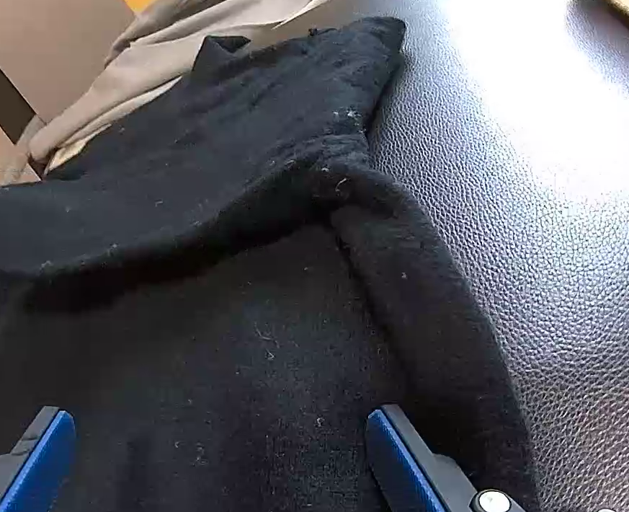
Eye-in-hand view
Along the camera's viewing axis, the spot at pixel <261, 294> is 6 inches out.
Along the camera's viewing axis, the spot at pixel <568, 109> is 6 inches out.
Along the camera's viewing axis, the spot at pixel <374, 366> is 5 inches out.
